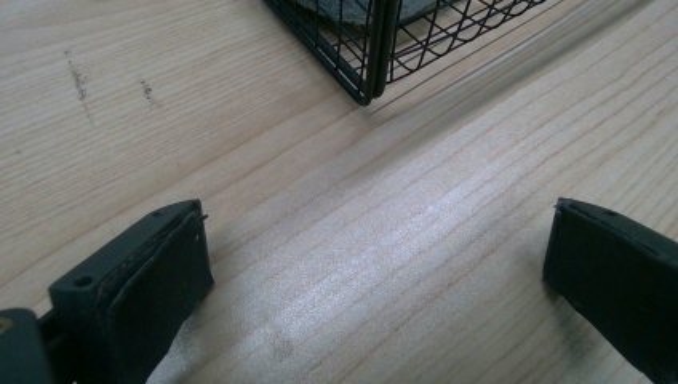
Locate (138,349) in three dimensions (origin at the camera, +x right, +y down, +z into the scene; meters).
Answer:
(-0.035, 0.027, 0.060)

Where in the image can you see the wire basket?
(368, 55)

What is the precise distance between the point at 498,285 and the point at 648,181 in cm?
6.3

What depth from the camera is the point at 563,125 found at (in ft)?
0.39

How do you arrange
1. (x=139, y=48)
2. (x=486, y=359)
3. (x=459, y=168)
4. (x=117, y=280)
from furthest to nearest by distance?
(x=139, y=48) → (x=459, y=168) → (x=486, y=359) → (x=117, y=280)

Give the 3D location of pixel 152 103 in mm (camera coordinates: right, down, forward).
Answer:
(-68, -32, 126)

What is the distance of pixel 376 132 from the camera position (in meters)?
0.12

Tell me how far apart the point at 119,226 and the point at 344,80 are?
0.280 ft

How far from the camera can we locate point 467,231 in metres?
0.10

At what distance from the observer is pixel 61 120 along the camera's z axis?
4.82 inches

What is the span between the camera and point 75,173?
0.11 meters

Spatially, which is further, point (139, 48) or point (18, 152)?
point (139, 48)

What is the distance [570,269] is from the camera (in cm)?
7.8

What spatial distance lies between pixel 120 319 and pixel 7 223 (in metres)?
0.08

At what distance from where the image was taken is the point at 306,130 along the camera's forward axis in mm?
120

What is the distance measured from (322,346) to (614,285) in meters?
0.07

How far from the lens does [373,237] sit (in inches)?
4.02

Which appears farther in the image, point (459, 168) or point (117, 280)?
point (459, 168)
